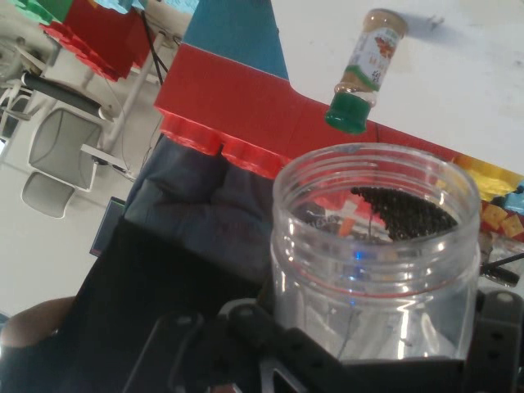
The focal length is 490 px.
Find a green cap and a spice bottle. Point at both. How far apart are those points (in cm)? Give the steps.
Green cap: pixel (348, 112), depth ≈ 40.6 cm
Spice bottle: pixel (385, 28), depth ≈ 41.2 cm
Difference in the image plane ≈ 7.7 cm
Depth difference = 41.2 − 40.6 = 0.6 cm
Straight-line distance = √(difference in the image plane² + depth difference²) = √(7.7² + 0.6²) = 7.7 cm
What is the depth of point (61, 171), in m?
3.350
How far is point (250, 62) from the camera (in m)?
1.001
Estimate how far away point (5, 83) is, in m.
3.563
